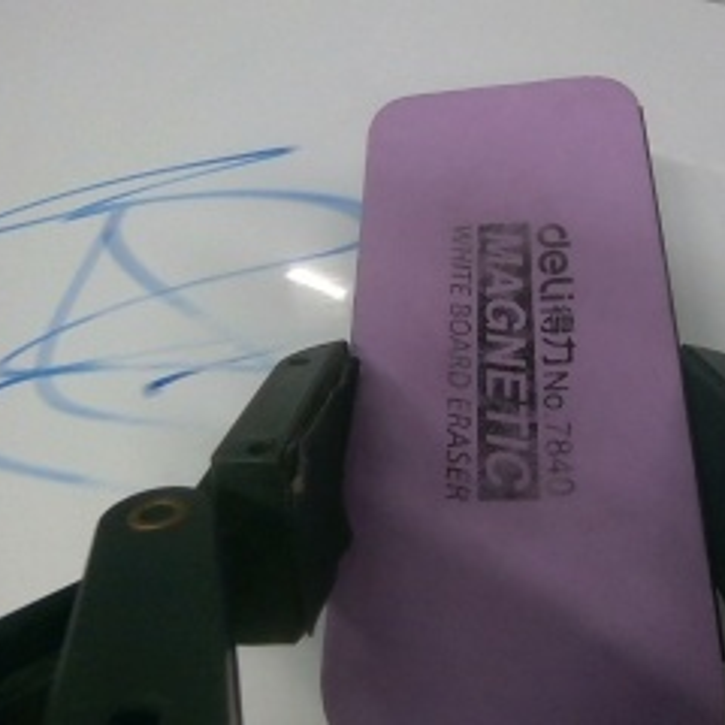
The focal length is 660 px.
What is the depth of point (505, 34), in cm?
16.8
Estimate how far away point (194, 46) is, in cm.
18.4
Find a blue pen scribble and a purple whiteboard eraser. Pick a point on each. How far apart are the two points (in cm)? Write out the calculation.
Blue pen scribble: at (40, 370), depth ≈ 14.6 cm
Purple whiteboard eraser: at (521, 614), depth ≈ 7.6 cm
Difference across the image ≈ 10.3 cm
Depth difference = 14.6 - 7.6 = 7.0 cm
Distance = √(difference across the image² + depth difference²) = √(10.3² + 7.0²) = 12.5 cm
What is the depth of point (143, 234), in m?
0.16
